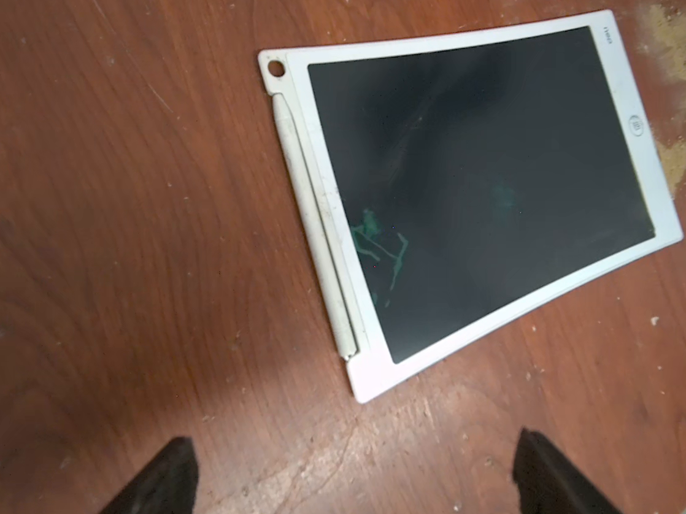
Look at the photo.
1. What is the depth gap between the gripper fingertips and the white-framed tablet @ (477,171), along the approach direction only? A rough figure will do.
15 centimeters
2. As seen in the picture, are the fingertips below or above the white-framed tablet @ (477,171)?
Below
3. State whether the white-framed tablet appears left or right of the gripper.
Right
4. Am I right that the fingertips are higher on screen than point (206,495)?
Yes
